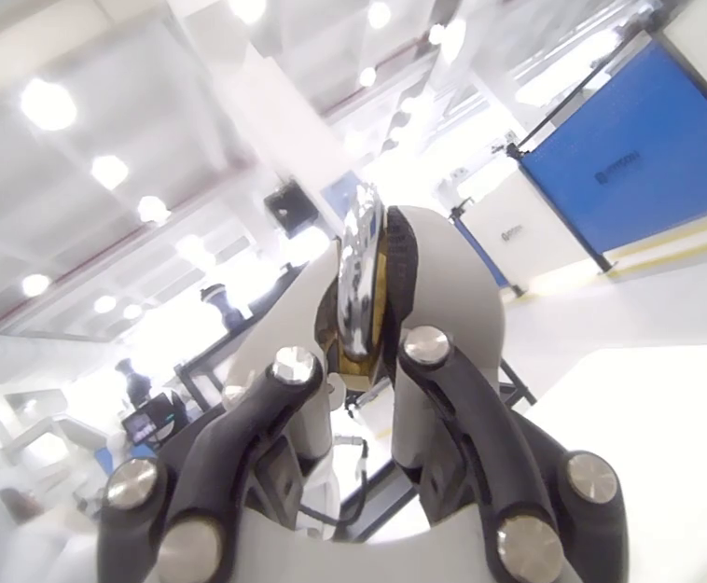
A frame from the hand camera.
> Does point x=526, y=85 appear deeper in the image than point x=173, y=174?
Yep.
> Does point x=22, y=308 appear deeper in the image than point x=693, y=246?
Yep.
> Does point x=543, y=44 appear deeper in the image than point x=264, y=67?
Yep.
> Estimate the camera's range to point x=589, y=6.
About 18 feet.
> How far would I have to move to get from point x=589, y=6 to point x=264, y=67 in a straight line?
About 16 feet.
